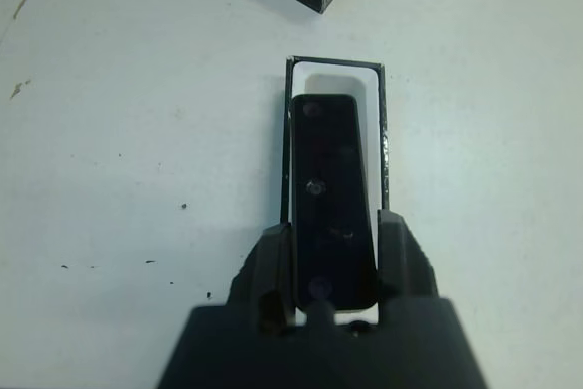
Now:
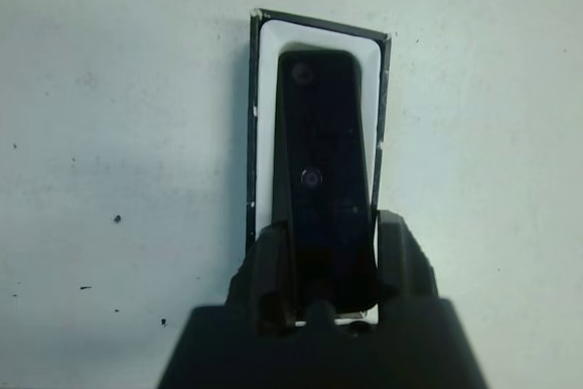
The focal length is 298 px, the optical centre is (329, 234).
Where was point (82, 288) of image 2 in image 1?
[147, 262]
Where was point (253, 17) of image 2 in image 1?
[288, 60]
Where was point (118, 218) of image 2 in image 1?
[184, 205]
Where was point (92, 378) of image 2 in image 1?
[139, 350]
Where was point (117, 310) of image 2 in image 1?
[171, 284]
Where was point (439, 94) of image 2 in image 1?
[432, 113]
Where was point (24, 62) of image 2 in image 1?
[136, 104]
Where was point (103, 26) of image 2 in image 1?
[190, 83]
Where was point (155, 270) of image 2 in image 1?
[207, 249]
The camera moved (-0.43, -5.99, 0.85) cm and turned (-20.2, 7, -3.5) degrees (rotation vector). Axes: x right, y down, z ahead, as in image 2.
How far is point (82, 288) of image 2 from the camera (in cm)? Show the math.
Same point in image 1: (147, 262)
Lens distortion: small
Corrected for the turn = (147, 262) rotated by (20.2, -7, 3.5) degrees = (86, 138)
Parallax in y = 138 - 288 = -150 px
Pixels from centre = 138 - 234 = -96 px
Depth = (focal length × move down - pixels from centre × move ahead) / parallax = (298 × (-5.99) - (-96) × 0.85) / (-150) = (-1785.02 - (-81.6)) / (-150) = -1703.42 / (-150) = 11.4 cm
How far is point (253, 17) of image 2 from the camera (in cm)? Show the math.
Same point in image 1: (288, 60)
Lens distortion: small
Corrected for the turn = (288, 60) rotated by (20.2, -7, 3.5) degrees = (247, -141)
Parallax in y = -141 - 17 = -158 px
Pixels from centre = -141 - 234 = -375 px
Depth = (focal length × move down - pixels from centre × move ahead) / parallax = (298 × (-5.99) - (-375) × 0.85) / (-158) = (-1785.02 - (-318.75)) / (-158) = -1466.27 / (-158) = 9.3 cm
